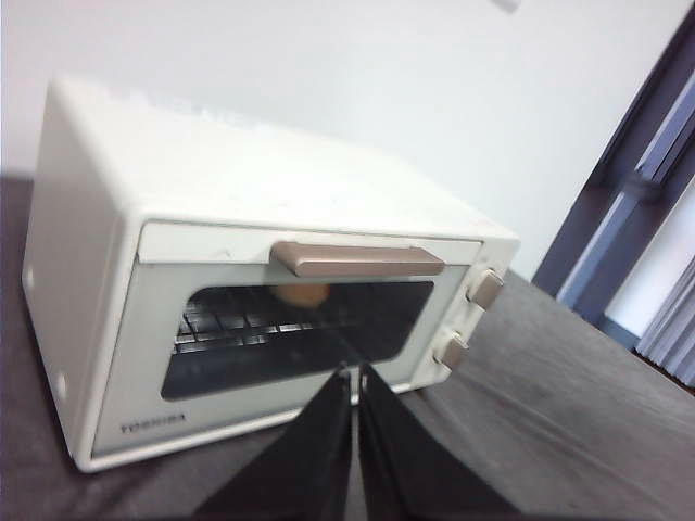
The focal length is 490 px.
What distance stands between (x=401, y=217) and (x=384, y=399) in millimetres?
286

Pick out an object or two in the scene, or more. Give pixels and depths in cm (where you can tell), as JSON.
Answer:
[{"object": "bread", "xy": [299, 291]}, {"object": "oven", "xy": [262, 272], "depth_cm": 29.8}]

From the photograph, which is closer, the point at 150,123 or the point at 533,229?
the point at 150,123

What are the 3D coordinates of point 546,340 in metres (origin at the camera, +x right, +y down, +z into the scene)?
(0.321, 0.133, 0.831)

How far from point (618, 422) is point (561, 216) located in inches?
43.82

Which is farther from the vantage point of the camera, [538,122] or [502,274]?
[538,122]

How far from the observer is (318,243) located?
0.309 m

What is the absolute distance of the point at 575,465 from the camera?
545 millimetres

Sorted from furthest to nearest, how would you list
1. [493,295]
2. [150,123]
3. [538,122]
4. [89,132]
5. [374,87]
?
[538,122] > [374,87] > [493,295] > [150,123] > [89,132]

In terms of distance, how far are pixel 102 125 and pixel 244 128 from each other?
13.8 centimetres

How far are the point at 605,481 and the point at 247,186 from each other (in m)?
0.501

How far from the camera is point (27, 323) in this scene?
1.414ft

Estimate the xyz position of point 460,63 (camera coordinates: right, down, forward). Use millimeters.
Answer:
(218, -410, 1025)

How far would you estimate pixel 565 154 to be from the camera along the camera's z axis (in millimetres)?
1467

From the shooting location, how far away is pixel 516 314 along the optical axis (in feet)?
2.915

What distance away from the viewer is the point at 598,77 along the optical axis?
136.3 cm

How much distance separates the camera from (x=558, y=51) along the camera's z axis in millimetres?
1202

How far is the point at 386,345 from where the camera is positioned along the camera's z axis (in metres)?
0.443
